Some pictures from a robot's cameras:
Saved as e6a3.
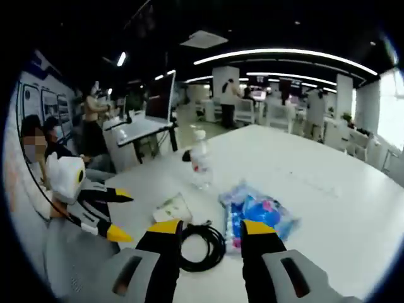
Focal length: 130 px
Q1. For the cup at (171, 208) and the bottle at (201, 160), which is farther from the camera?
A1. The bottle.

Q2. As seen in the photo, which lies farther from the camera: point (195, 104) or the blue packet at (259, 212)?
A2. Point (195, 104).

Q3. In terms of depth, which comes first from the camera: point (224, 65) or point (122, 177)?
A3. Point (122, 177).

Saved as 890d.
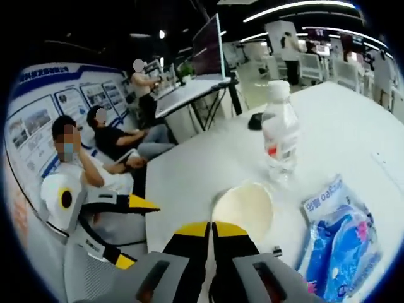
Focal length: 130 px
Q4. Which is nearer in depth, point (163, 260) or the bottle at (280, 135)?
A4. Point (163, 260).

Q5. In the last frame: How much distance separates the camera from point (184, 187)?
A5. 311 mm.

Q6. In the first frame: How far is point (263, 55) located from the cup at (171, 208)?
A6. 5431 mm.

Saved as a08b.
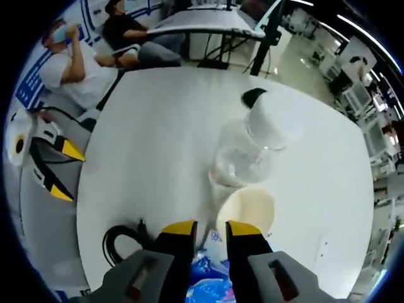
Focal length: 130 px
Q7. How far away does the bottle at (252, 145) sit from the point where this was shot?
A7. 85 mm.

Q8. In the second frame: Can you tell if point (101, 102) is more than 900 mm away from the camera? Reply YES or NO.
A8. YES.

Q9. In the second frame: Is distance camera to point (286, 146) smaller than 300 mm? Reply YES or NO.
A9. YES.

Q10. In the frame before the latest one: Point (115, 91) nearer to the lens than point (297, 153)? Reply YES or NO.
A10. NO.

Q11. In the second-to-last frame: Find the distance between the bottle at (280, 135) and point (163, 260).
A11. 183 mm.

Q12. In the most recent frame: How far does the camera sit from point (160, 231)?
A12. 188 mm.

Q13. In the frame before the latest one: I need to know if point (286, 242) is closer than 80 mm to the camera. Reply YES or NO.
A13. NO.

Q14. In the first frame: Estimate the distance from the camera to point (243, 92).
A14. 2954 mm.

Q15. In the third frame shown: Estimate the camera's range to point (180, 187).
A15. 215 mm.

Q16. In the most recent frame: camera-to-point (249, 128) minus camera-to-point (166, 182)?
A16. -140 mm.

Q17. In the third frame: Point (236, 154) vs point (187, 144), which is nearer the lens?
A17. Point (236, 154).

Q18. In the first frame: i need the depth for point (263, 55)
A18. 3529 mm.

